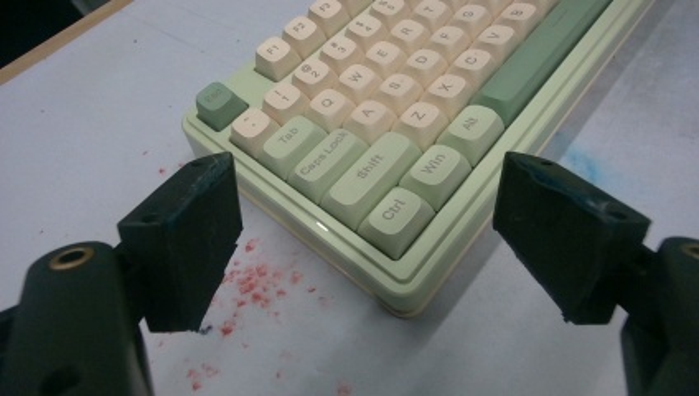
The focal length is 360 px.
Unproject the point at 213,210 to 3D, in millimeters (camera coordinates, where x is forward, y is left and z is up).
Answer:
(89, 34, -3)

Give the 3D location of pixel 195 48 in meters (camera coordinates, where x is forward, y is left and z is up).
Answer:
(0.270, 0.117, 0.114)

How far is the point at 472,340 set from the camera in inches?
4.75

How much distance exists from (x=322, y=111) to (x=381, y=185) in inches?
1.81

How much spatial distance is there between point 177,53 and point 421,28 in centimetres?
19.7

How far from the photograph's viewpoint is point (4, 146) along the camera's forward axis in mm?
251

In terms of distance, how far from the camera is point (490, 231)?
14.0 cm

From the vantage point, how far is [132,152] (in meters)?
0.217

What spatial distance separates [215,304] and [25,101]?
267mm

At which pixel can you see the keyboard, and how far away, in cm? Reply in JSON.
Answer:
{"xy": [396, 177], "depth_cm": 13.3}

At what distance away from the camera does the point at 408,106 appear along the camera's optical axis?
151 millimetres

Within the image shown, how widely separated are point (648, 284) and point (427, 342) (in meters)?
0.072

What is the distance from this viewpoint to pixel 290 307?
0.462 ft

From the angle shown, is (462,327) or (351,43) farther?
(351,43)

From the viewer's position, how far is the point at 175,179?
89mm

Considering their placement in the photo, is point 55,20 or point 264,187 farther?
point 55,20

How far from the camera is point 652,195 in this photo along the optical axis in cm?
13.4

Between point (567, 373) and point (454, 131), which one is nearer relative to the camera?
point (567, 373)
